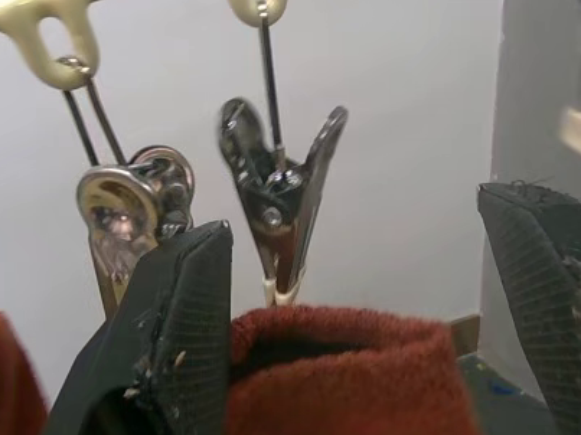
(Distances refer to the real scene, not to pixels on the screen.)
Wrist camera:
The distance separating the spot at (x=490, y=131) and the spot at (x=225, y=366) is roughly 993 mm.
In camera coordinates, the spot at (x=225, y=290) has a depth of 105 mm.
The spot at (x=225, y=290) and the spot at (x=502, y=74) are 906 mm apart.
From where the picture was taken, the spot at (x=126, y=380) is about 66 mm away.
